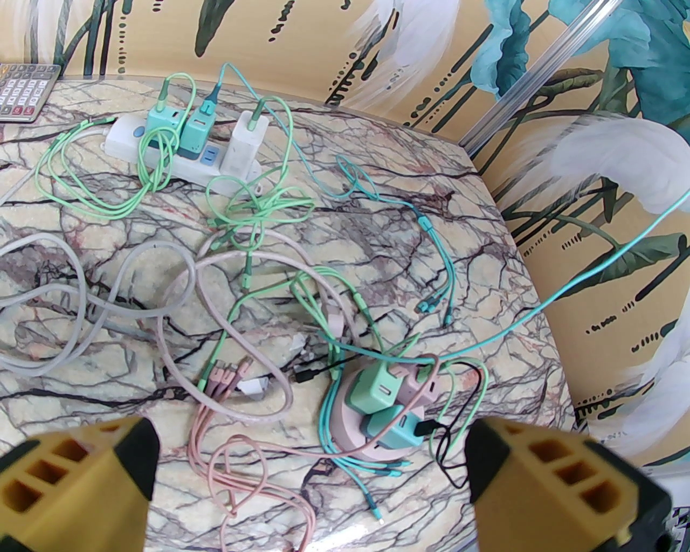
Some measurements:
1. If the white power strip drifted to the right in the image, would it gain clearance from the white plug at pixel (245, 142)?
no
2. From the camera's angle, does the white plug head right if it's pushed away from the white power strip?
yes
